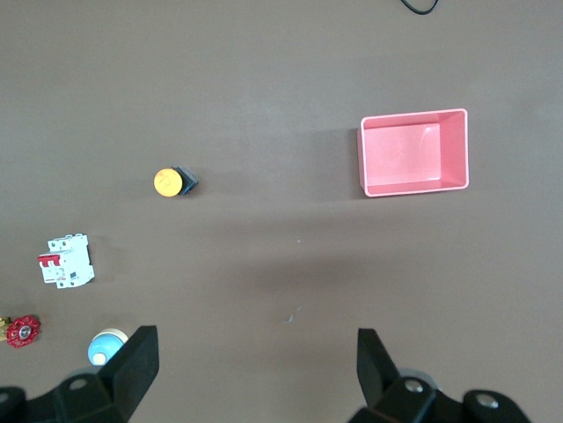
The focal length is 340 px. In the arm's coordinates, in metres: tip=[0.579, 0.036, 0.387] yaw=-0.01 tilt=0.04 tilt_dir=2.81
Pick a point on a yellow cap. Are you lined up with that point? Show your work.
Yellow cap: at (167, 180)
Spot straight below the gripper: (283, 224)
Error right in the image ~ -0.157 m
Error up in the image ~ 0.074 m
Image right, in the arm's axes = (cos(yaw), sin(yaw)) = (cos(-0.01), sin(-0.01)) = (1.000, -0.010)
Image up, in the arm's axes = (-sin(yaw), cos(yaw)) = (0.010, 1.000)
Move = error right * image right + error up * image up = -0.157 * (1.000, -0.010) + 0.074 * (0.010, 1.000) = (-0.156, 0.076) m
Goal = tip + move = (0.579, 0.036) + (-0.156, 0.076) = (0.423, 0.112) m
Length of the move = sqrt((-0.156)**2 + 0.076**2) = 0.174 m
Lined up (within 0.02 m)? 0.174 >= 0.02, so no
